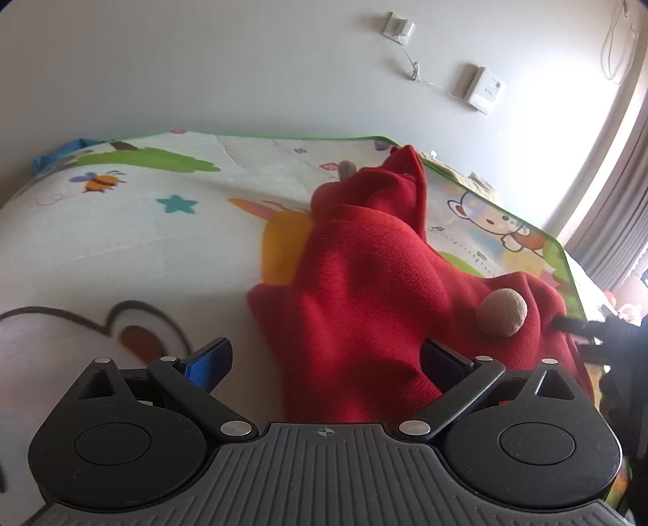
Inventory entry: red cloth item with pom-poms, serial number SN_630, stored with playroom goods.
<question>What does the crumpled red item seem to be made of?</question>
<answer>soft fleece-like fabric</answer>
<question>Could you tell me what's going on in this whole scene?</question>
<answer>A black gripper with two wide finger pads is in front of a crumpled red cloth item with round pom-poms. The cloth lies on a pale surface printed with colourful cartoon figures. Behind it is a plain white wall with small white boxes joined by a cable, and a grey curtain hangs at the right.</answer>
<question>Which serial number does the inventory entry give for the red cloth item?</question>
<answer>SN_630</answer>
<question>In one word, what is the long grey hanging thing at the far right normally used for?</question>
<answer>shading</answer>
<question>If I'm looking through this camera, how far away is the white wall near x=203, y=61, in centimetres? Return JSON.</question>
<answer>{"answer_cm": 60.1}</answer>
